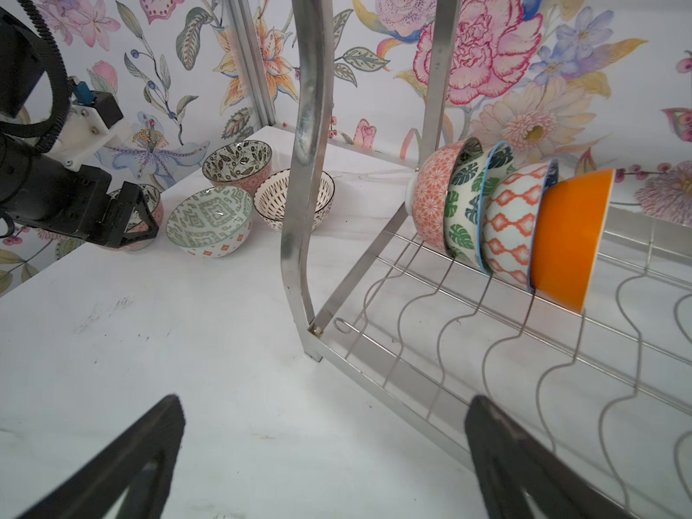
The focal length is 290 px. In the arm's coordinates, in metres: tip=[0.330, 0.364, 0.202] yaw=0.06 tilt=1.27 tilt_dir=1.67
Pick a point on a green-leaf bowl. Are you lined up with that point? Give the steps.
Green-leaf bowl: pixel (463, 211)
Going straight down, the gripper lands at: (349, 499)
Gap right in the image ≈ 0.122 m
Gap up in the image ≈ 0.173 m
Image right, in the arm's axes = (cos(yaw), sin(yaw)) = (cos(0.06), sin(0.06)) = (0.998, 0.060)
Image up, in the arm's axes = (-sin(yaw), cos(yaw)) = (-0.060, 0.998)
Move = gap right × image right + gap up × image up = 0.122 × (0.998, 0.060) + 0.173 × (-0.060, 0.998) = (0.111, 0.180) m
New position = tip + move = (0.330, 0.364) + (0.111, 0.180) = (0.441, 0.544) m
Length of the move = √(0.111² + 0.180²) = 0.211 m
Lined up (within 0.02 m)? 0.211 ≥ 0.02, so no
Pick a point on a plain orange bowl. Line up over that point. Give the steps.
Plain orange bowl: pixel (568, 238)
Going straight down, the gripper lands at: (349, 499)
Gap right in the image ≈ 0.184 m
Gap up in the image ≈ 0.129 m
Image right, in the arm's axes = (cos(yaw), sin(yaw)) = (cos(0.06), sin(0.06)) = (0.998, 0.060)
Image up, in the arm's axes = (-sin(yaw), cos(yaw)) = (-0.060, 0.998)
Move = gap right × image right + gap up × image up = 0.184 × (0.998, 0.060) + 0.129 × (-0.060, 0.998) = (0.176, 0.140) m
New position = tip + move = (0.330, 0.364) + (0.176, 0.140) = (0.506, 0.504) m
Length of the move = √(0.176² + 0.140²) = 0.225 m
Lined up already (within 0.02 m)? 0.225 ≥ 0.02, so no
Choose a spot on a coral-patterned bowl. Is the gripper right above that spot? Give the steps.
Coral-patterned bowl: pixel (432, 198)
Going straight down, the gripper lands at: (349, 499)
Gap right in the image ≈ 0.099 m
Gap up in the image ≈ 0.192 m
Image right, in the arm's axes = (cos(yaw), sin(yaw)) = (cos(0.06), sin(0.06)) = (0.998, 0.060)
Image up, in the arm's axes = (-sin(yaw), cos(yaw)) = (-0.060, 0.998)
Move = gap right × image right + gap up × image up = 0.099 × (0.998, 0.060) + 0.192 × (-0.060, 0.998) = (0.087, 0.198) m
New position = tip + move = (0.330, 0.364) + (0.087, 0.198) = (0.417, 0.562) m
Length of the move = √(0.087² + 0.198²) = 0.216 m
Lined up (within 0.02 m)? 0.216 ≥ 0.02, so no
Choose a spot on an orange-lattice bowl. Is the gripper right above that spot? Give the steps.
Orange-lattice bowl: pixel (510, 225)
Going straight down, the gripper lands at: (349, 499)
Gap right in the image ≈ 0.151 m
Gap up in the image ≈ 0.150 m
Image right, in the arm's axes = (cos(yaw), sin(yaw)) = (cos(0.06), sin(0.06)) = (0.998, 0.060)
Image up, in the arm's axes = (-sin(yaw), cos(yaw)) = (-0.060, 0.998)
Move = gap right × image right + gap up × image up = 0.151 × (0.998, 0.060) + 0.150 × (-0.060, 0.998) = (0.142, 0.159) m
New position = tip + move = (0.330, 0.364) + (0.142, 0.159) = (0.472, 0.523) m
Length of the move = √(0.142² + 0.159²) = 0.213 m
Lined up (within 0.02 m)? 0.213 ≥ 0.02, so no
